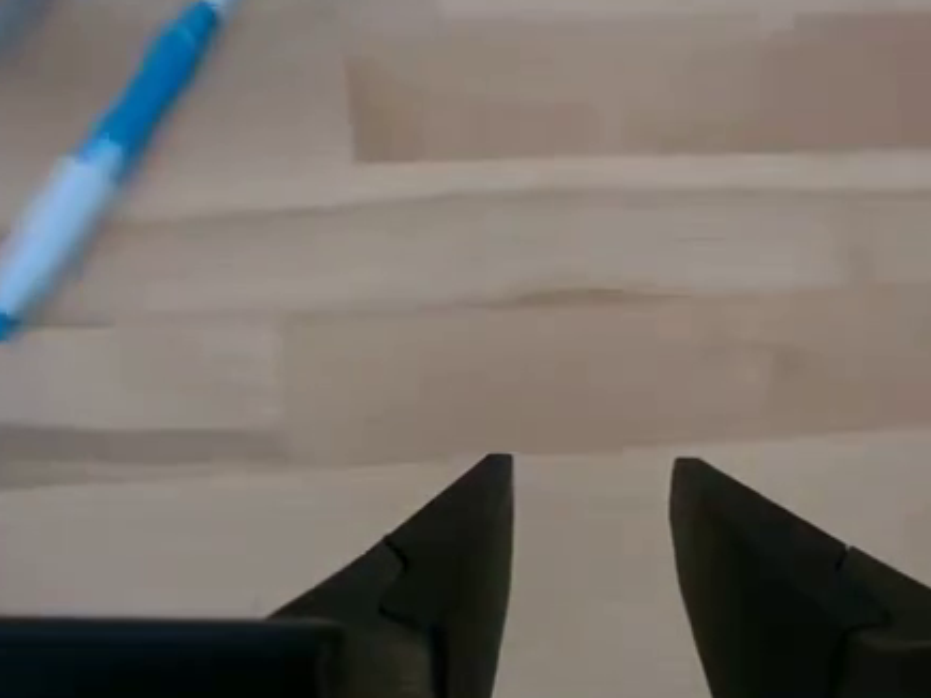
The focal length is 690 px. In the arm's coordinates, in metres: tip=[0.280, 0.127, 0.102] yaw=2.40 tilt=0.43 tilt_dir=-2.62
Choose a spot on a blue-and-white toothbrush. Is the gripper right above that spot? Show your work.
Blue-and-white toothbrush: at (60, 219)
Where the gripper would land: (512, 446)
Error right in the image ≈ -0.133 m
Error up in the image ≈ 0.067 m
Image right, in the arm's axes = (cos(yaw), sin(yaw)) = (cos(2.40), sin(2.40)) = (-0.737, 0.675)
Image up, in the arm's axes = (-sin(yaw), cos(yaw)) = (-0.675, -0.737)
Move = error right × image right + error up × image up = -0.133 × (-0.737, 0.675) + 0.067 × (-0.675, -0.737) = (0.053, -0.139) m
Target = tip + move = (0.280, 0.127) + (0.053, -0.139) = (0.333, -0.012) m
Distance to move = √(0.053² + (-0.139)²) = 0.149 m
Lined up (within 0.02 m)? 0.149 ≥ 0.02, so no
